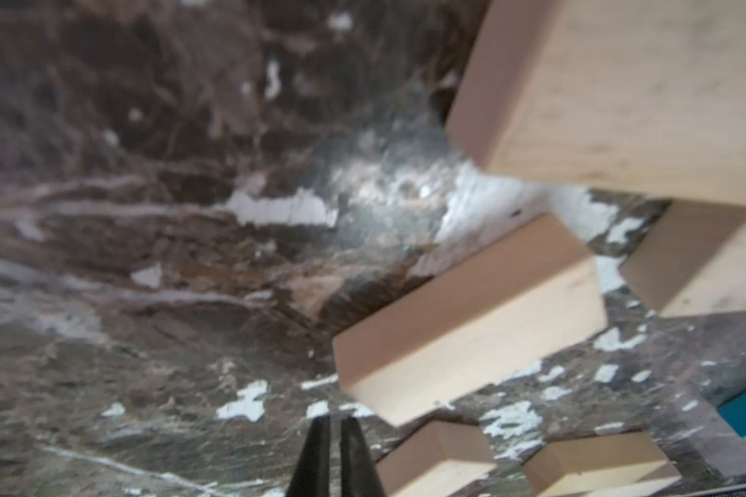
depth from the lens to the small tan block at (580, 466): 6 inches
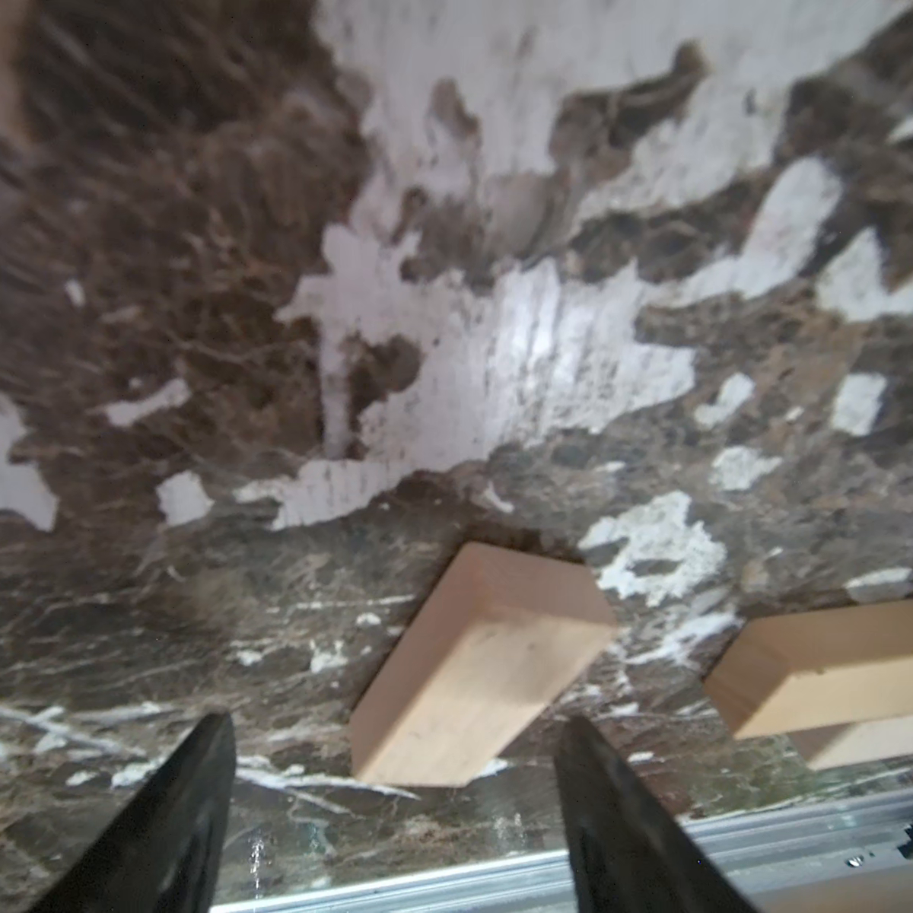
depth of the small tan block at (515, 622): 3 inches
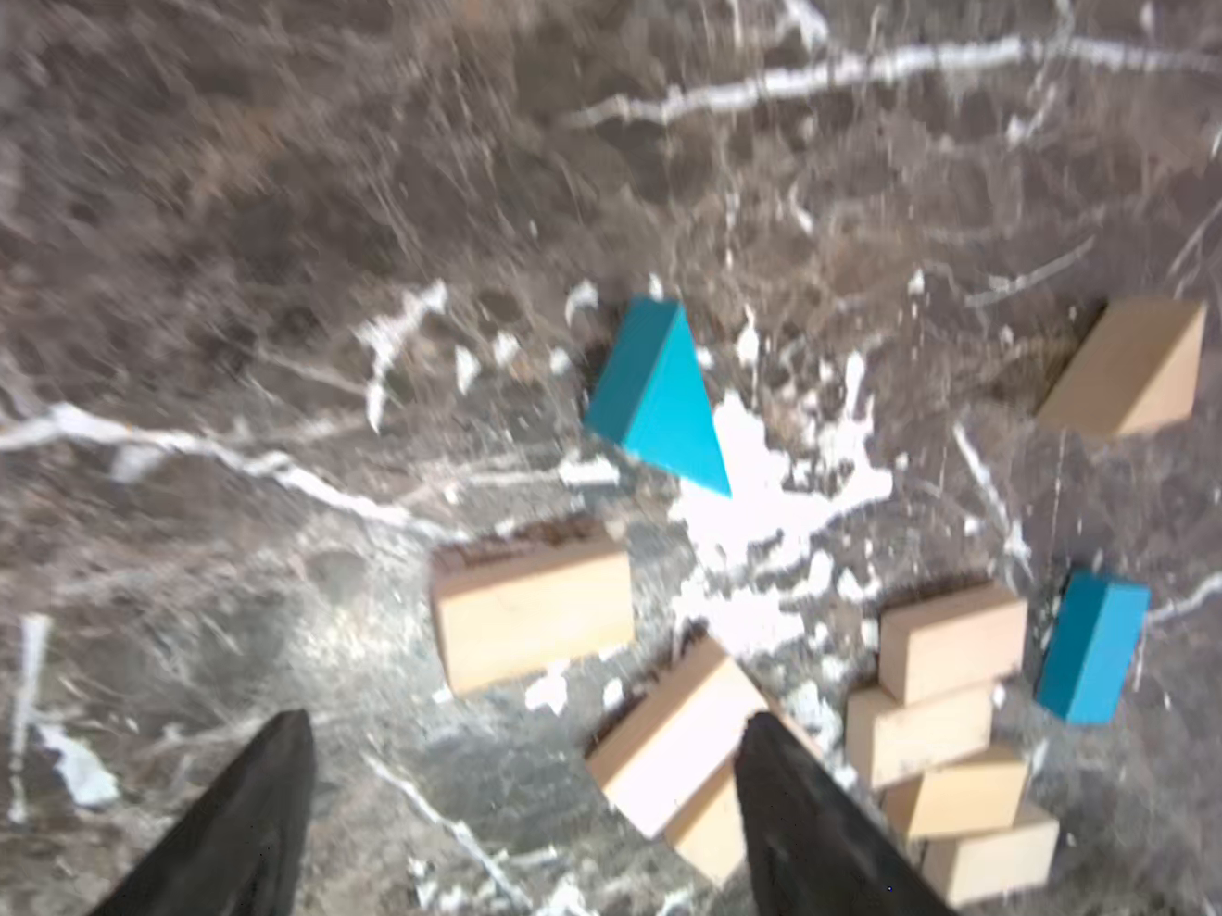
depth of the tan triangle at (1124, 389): 9 inches
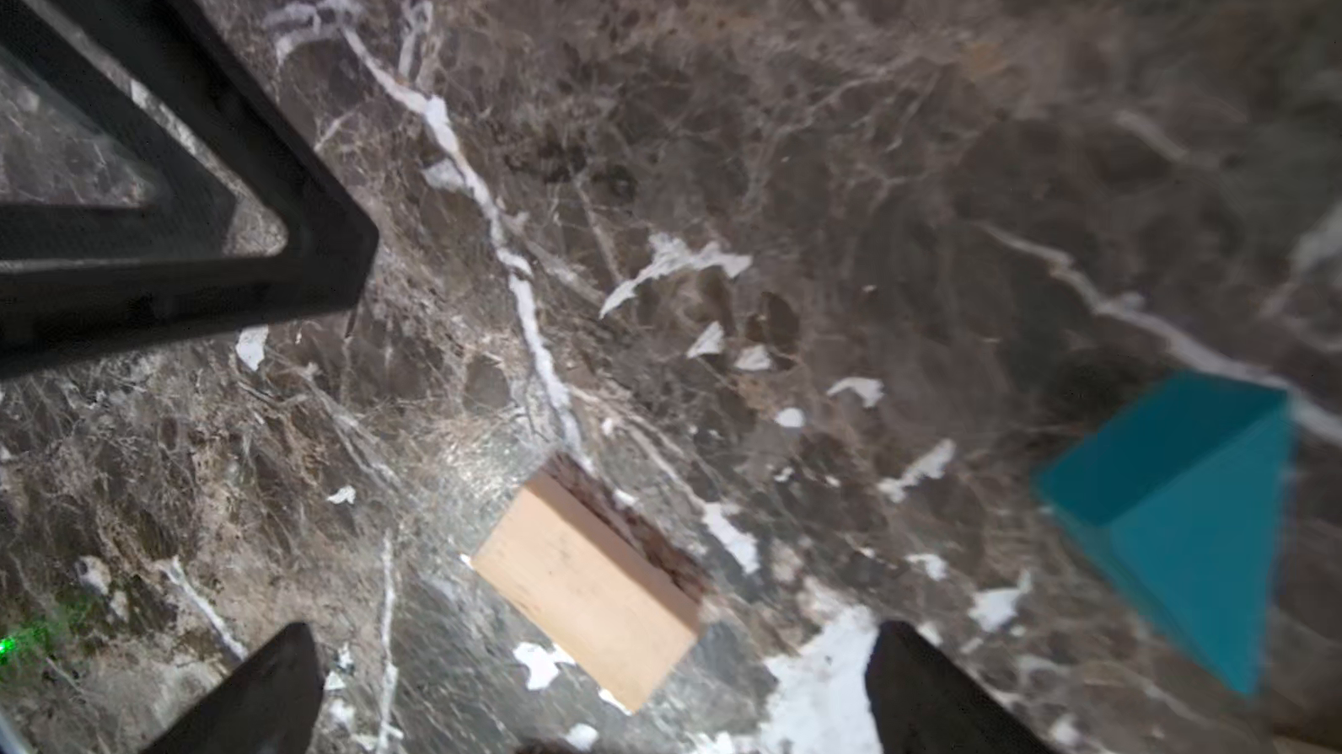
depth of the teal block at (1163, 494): 4 inches
